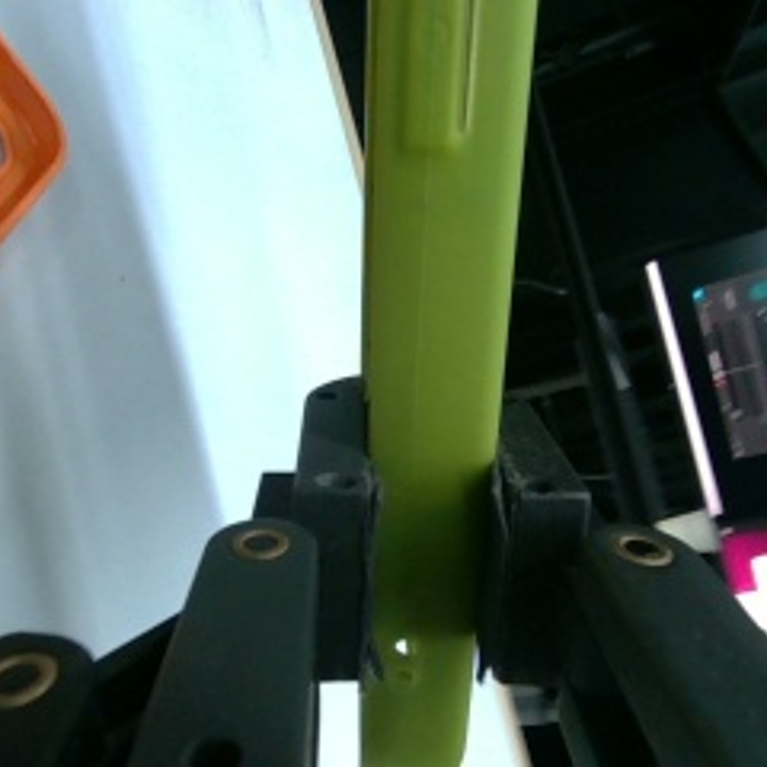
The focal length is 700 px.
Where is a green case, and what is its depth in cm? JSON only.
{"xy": [449, 87], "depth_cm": 6.8}
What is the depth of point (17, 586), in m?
0.148
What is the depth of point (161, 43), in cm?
25.9
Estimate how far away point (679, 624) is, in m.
0.058
